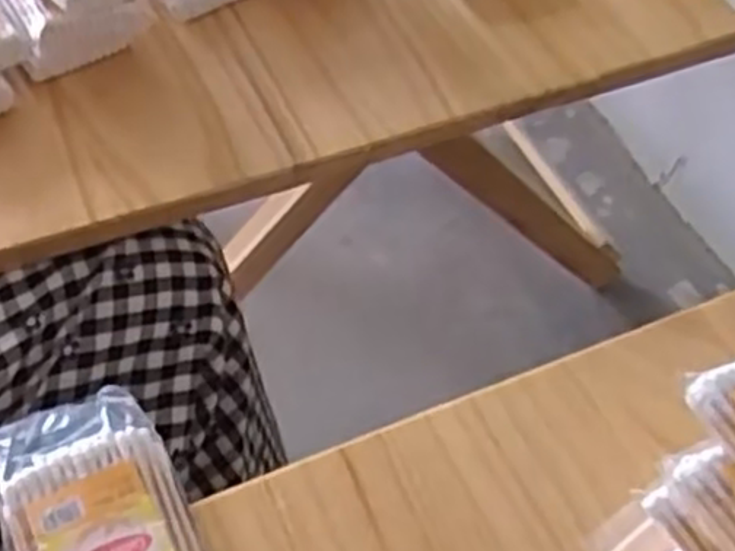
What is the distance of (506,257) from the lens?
110.2cm

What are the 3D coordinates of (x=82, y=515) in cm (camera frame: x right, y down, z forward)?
(-9.7, 8.1, 33.9)

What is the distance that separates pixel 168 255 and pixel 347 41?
15.3 cm

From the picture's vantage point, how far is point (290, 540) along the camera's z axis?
354mm

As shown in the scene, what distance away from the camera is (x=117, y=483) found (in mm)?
346

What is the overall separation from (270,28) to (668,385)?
27.0cm

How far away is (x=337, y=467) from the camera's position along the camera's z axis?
1.220ft

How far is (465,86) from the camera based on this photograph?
0.502 meters

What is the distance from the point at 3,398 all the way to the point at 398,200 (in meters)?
0.760

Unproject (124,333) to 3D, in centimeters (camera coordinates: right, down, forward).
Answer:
(-10.9, 2.6, 44.7)

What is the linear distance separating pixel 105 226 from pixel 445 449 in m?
0.177

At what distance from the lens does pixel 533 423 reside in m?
0.393

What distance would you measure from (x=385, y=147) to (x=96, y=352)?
0.164 meters

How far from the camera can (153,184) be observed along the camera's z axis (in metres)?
0.447

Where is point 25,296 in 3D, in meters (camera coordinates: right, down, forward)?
(-0.146, 0.009, 0.424)

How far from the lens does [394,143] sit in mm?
480

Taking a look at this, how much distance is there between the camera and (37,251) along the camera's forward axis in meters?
0.427

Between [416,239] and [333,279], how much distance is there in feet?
0.337
